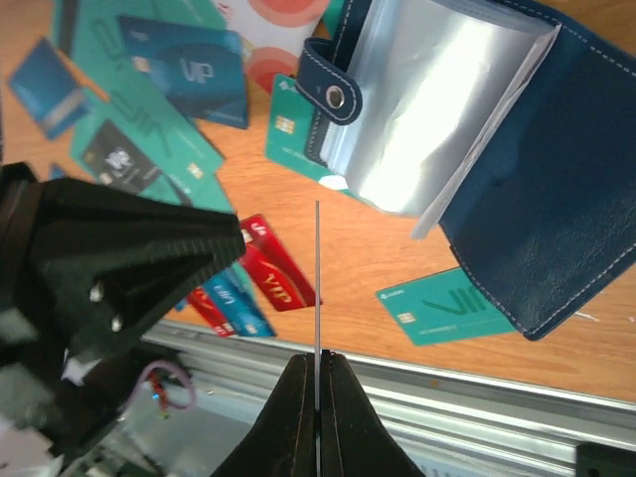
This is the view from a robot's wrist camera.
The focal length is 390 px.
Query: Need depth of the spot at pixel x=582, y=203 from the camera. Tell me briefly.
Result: Maybe 0.130m.
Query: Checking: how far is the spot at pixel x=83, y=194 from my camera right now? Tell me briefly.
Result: Somewhere near 0.163m.
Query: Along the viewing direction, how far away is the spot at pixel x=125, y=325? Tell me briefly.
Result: Maybe 0.171m.
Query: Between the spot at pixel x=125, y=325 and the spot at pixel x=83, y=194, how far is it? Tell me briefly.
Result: Estimated: 0.059m.
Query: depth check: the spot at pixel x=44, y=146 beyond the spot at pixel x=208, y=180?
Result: yes
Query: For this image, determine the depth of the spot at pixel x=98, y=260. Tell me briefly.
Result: Close to 0.147m.
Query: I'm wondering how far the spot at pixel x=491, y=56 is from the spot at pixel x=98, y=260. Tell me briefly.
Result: About 0.163m apart.
